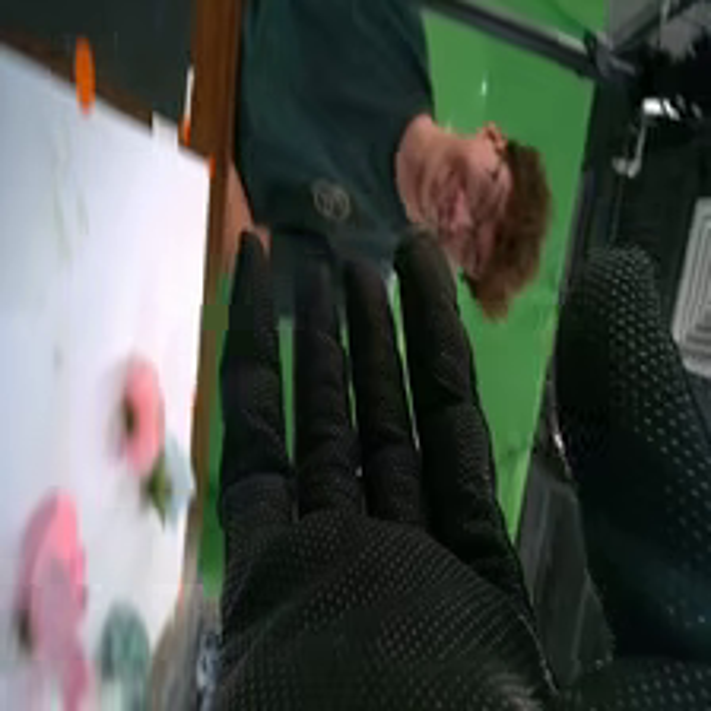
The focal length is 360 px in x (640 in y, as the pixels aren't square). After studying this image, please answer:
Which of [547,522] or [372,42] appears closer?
[372,42]

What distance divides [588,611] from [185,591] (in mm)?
2585

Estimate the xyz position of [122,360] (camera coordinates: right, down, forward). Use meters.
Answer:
(-0.175, 0.003, 0.264)

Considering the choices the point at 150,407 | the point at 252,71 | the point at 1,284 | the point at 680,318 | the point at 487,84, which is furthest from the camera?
the point at 680,318

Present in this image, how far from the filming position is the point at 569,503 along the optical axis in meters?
2.51

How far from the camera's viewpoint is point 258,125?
0.76 metres

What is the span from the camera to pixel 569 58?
0.46 m

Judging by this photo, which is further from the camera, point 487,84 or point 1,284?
point 487,84

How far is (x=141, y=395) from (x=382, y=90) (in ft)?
2.14

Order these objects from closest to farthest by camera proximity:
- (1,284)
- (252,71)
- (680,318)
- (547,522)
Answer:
(1,284) < (252,71) < (680,318) < (547,522)

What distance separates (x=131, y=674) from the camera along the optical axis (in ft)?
0.93

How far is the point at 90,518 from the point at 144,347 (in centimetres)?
8.2

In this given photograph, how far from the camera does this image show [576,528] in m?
2.44

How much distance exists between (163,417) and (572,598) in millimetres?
2801

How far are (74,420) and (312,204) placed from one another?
2.019 ft

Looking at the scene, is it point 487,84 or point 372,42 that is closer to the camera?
point 372,42

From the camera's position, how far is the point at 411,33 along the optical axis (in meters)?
0.78

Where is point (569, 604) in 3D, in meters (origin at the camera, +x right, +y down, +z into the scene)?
(1.428, 0.959, 2.409)

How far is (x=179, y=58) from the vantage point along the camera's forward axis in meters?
0.30

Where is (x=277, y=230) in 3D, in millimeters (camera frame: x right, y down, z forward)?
(-182, -155, 806)

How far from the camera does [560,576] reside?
8.298ft

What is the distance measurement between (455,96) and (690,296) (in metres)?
1.42

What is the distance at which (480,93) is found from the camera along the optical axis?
4.506 ft
